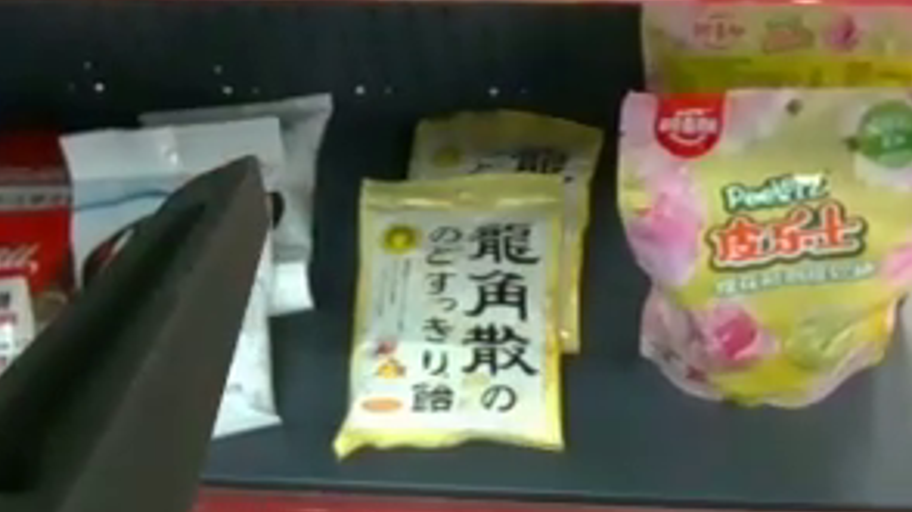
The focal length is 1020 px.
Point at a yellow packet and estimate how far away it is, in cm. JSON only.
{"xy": [457, 358], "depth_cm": 60.9}
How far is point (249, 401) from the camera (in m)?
0.61
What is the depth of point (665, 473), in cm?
59.0
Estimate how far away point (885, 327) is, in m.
0.60
